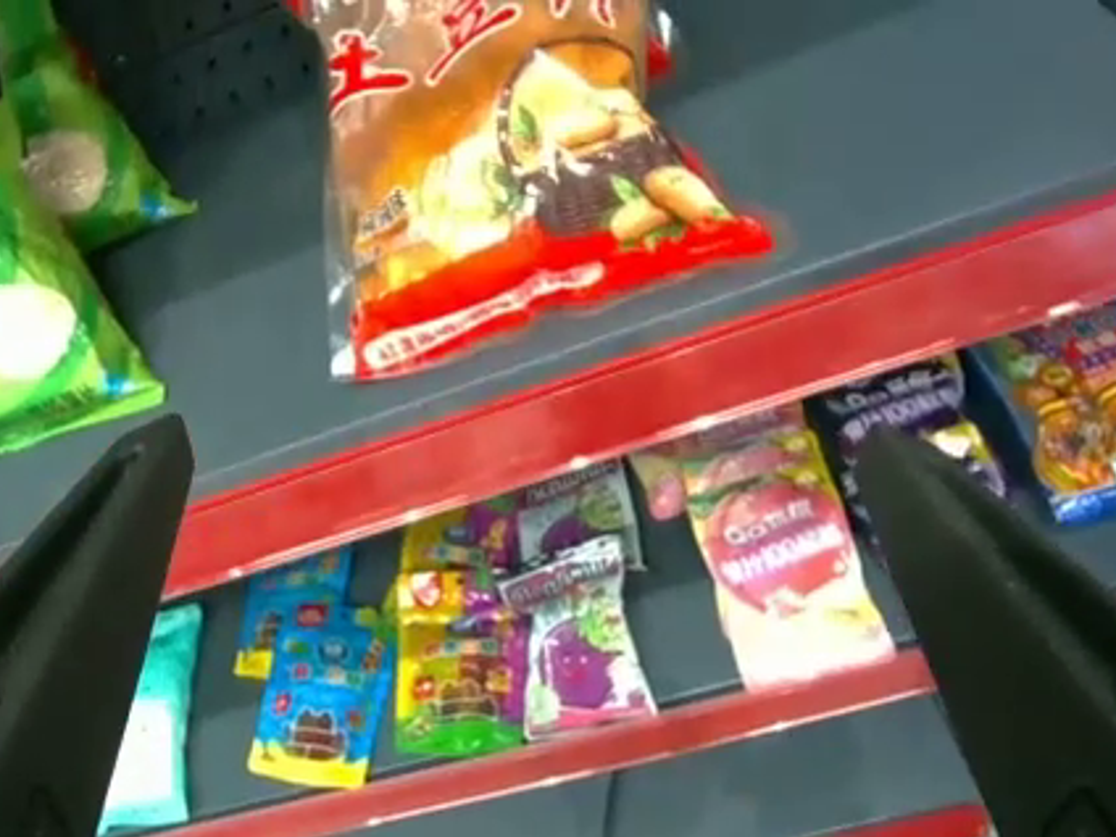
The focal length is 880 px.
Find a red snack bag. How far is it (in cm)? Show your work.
Pixel: (522, 198)
Endpoints: (330, 190), (692, 168)
Size in pixels = √((692 - 330)² + (190 - 168)²) = 363 px
Real size ≈ 15.2 cm
Distance = focal length × real size / size in pixels = 880 × 15.2 / 363 = 36.8 cm
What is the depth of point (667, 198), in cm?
33.1
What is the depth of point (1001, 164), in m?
0.32
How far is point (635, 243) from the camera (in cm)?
33.9
